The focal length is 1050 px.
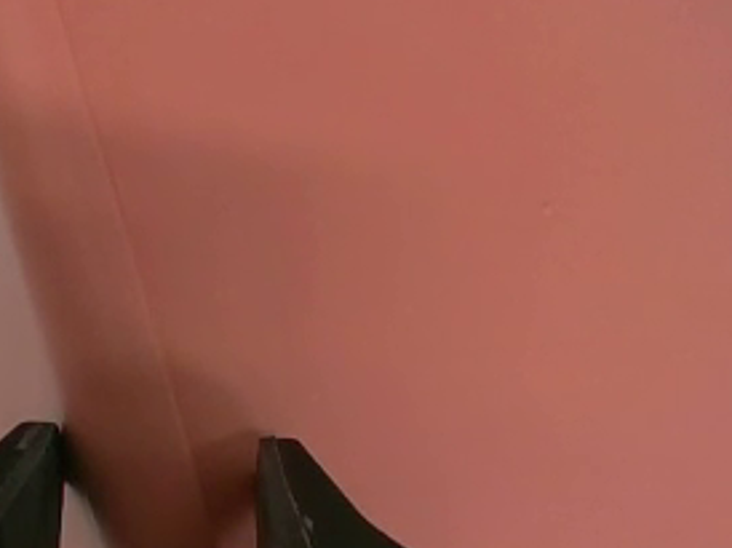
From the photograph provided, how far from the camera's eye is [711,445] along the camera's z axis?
0.206 meters

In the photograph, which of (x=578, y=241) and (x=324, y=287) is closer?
(x=324, y=287)

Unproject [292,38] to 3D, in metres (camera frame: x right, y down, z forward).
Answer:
(-0.011, -0.036, 0.162)

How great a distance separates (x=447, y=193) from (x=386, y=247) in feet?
0.050

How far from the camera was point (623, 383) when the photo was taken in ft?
0.635

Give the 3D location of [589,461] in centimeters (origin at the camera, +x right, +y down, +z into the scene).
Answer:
(3.8, 3.2, 18.8)

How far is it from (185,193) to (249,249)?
0.013 metres

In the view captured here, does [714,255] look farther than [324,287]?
Yes

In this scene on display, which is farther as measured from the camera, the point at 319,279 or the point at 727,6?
the point at 727,6

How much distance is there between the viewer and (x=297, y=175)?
6.28 inches

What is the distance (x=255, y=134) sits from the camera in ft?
0.513

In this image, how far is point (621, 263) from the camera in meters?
0.195

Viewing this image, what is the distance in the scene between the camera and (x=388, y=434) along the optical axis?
164mm

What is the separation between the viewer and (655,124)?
0.203 meters

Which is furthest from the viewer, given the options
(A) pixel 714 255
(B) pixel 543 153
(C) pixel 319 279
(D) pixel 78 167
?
(A) pixel 714 255

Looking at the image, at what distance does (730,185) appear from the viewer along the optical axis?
0.700ft

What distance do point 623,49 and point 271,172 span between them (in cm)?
7.8

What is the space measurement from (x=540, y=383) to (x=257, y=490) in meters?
0.065

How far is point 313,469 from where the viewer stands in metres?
0.126

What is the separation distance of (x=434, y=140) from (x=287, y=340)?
0.043 m

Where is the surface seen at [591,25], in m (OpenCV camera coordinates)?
(0.039, -0.044, 0.197)

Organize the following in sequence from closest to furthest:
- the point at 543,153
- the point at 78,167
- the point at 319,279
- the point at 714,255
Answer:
the point at 78,167
the point at 319,279
the point at 543,153
the point at 714,255

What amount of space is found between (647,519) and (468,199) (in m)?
0.068
